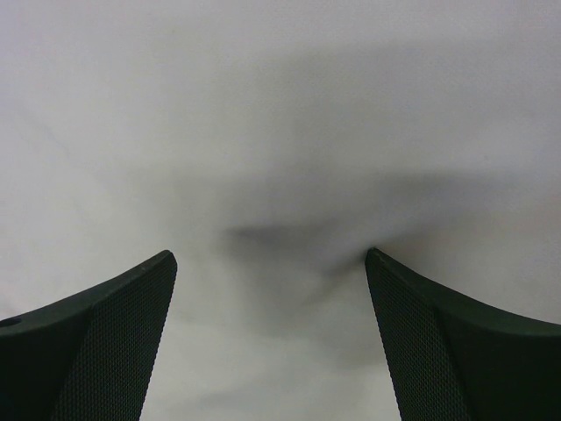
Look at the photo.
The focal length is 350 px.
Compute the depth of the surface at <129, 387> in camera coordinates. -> Roughly 10.5 centimeters.
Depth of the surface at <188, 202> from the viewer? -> Roughly 17.2 centimeters.
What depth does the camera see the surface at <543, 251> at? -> Roughly 12.9 centimeters.
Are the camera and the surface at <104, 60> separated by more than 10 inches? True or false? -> False.
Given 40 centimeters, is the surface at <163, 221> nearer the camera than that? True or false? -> True.
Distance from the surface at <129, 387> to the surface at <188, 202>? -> Roughly 9.0 centimeters.
